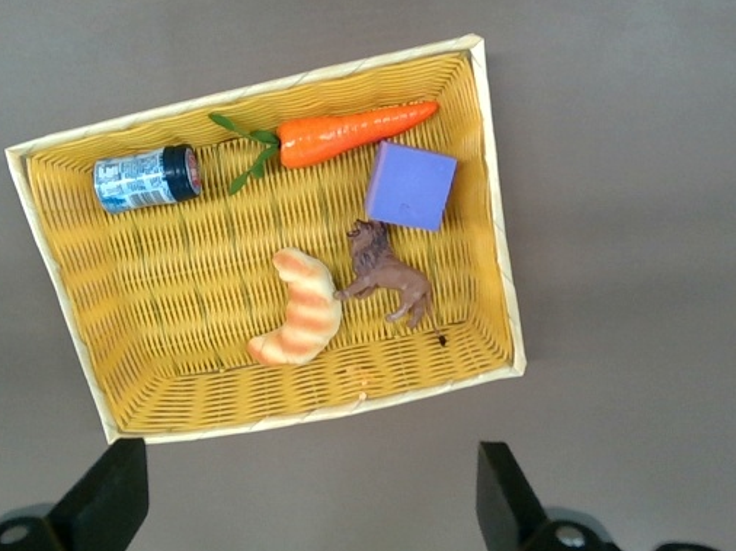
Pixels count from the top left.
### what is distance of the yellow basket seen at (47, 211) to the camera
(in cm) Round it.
Approximately 47 centimeters

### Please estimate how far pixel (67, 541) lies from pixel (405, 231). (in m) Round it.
Approximately 0.44 meters

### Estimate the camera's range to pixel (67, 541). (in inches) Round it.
Approximately 4 inches

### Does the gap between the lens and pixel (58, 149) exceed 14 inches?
Yes

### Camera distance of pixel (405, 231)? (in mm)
Approximately 529 millimeters

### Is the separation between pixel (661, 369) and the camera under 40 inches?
Yes

